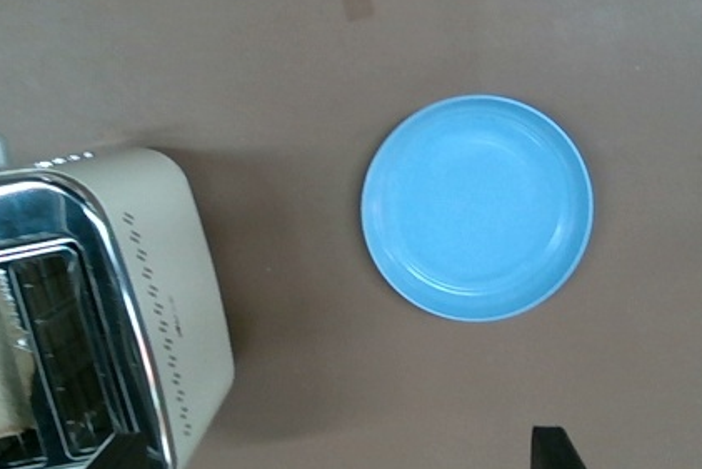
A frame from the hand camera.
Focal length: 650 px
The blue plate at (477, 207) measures 20 cm across.
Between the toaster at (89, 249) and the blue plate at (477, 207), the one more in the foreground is the toaster.
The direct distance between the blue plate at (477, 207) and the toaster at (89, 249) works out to 32 cm.
